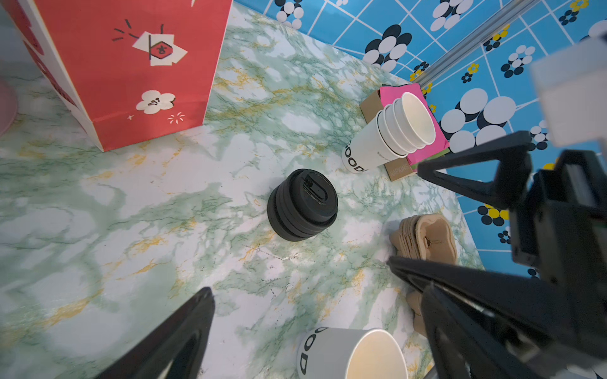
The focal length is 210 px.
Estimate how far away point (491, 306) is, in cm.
10.0
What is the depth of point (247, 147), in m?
0.33
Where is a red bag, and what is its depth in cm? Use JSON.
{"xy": [127, 57], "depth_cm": 16.2}
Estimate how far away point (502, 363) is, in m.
0.06
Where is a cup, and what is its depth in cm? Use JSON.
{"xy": [336, 353], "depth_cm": 21.6}
